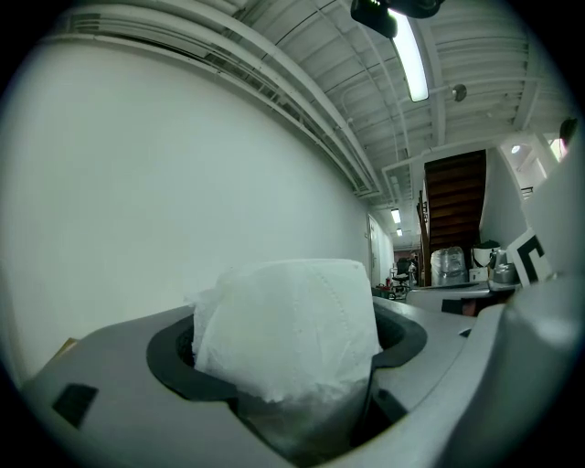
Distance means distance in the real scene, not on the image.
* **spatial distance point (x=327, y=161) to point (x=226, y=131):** 1541 mm.
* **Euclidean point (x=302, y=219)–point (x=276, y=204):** 316 mm.
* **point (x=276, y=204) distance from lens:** 1078 mm.
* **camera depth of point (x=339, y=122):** 1231 mm.
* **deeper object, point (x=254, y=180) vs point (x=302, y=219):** Point (x=302, y=219).
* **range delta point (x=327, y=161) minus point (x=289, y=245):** 809 mm.
